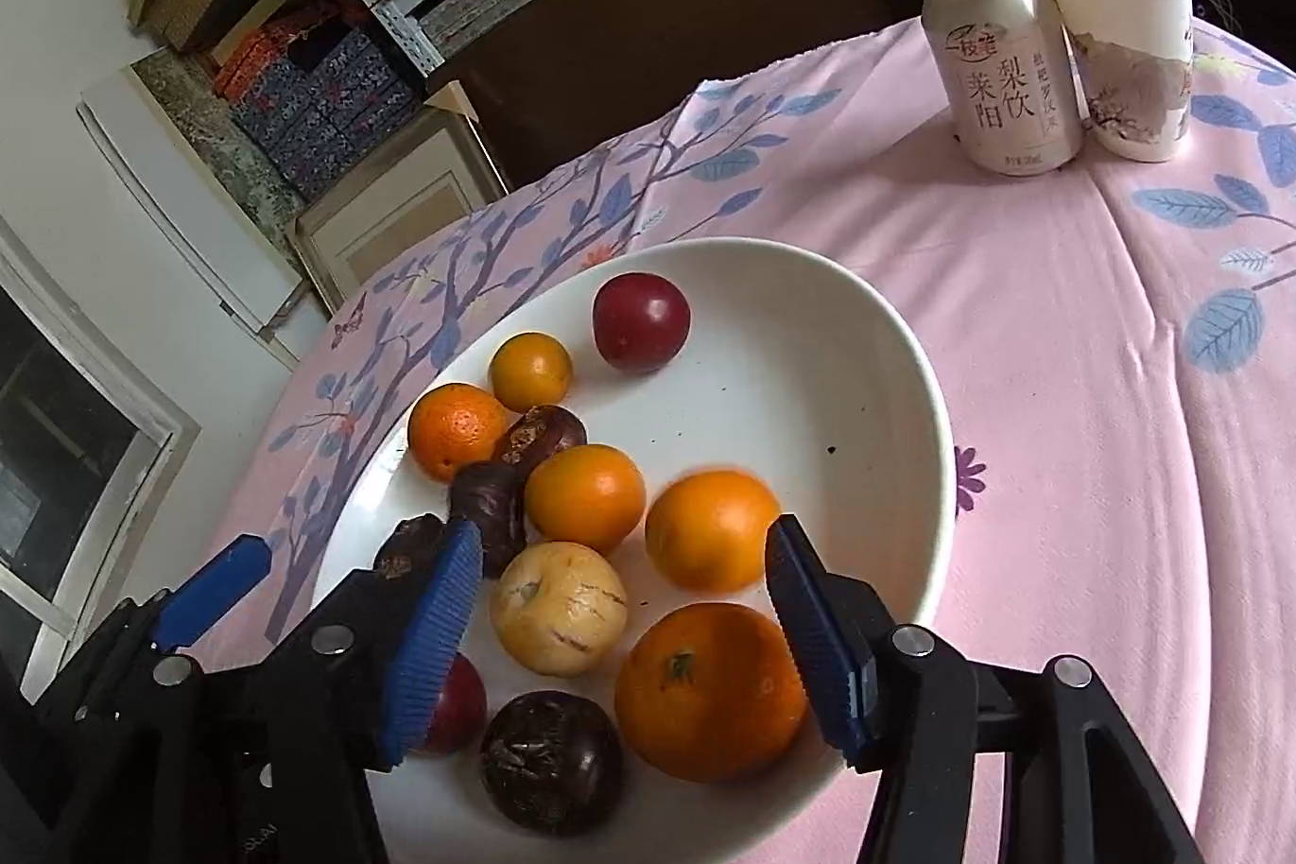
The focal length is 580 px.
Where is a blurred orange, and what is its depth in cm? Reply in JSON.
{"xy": [711, 529], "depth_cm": 15.0}
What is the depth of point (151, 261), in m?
1.02
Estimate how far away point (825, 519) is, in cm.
16.1
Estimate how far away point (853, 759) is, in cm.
6.3
